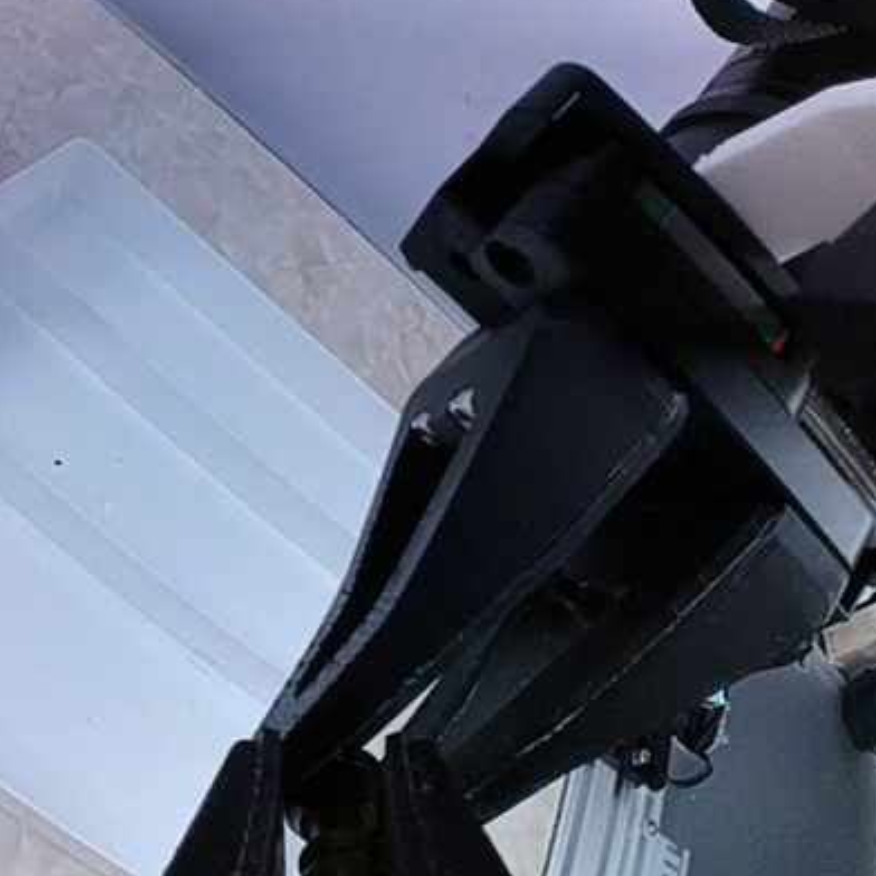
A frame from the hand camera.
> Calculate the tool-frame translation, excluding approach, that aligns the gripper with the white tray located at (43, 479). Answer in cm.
The alignment correction needed for the white tray located at (43, 479) in gripper coordinates is 11.6 cm to the left and 8.7 cm down.
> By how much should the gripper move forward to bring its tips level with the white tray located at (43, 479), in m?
The white tray located at (43, 479) is 0.201 m ahead.
